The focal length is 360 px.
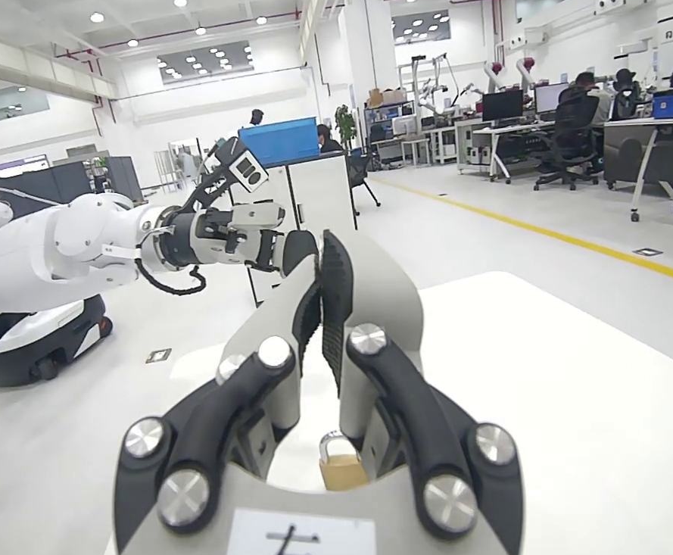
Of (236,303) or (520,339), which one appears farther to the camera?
(236,303)

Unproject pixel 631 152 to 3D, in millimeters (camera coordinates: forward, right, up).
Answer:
(3430, 2820, 1183)

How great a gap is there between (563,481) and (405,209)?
4266mm

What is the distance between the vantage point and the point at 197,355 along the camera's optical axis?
0.589 metres

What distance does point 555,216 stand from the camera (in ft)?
10.496

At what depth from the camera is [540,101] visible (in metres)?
5.029

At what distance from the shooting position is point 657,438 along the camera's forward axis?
0.309m

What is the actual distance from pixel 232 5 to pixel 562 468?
7.577 m

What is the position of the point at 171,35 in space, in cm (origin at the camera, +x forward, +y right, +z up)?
(574.7, -289.3, 431.8)

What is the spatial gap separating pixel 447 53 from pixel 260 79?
349.6 centimetres

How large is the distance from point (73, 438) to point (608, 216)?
12.705ft

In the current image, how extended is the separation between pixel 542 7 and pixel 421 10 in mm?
2130

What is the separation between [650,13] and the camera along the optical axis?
16.575ft

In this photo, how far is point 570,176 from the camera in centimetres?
435.3

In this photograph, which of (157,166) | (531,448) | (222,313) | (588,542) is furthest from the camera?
(157,166)

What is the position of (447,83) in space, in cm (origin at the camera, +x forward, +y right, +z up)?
(646.8, 206.1, 354.3)

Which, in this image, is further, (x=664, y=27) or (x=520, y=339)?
(x=664, y=27)

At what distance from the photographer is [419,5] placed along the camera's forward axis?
6.178m

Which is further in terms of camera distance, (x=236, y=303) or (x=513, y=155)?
(x=513, y=155)

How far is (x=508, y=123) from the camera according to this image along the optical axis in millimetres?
5201

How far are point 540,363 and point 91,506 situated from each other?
1.465 meters

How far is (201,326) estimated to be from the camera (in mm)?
2256

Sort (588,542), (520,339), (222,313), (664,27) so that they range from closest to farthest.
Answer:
1. (588,542)
2. (520,339)
3. (222,313)
4. (664,27)
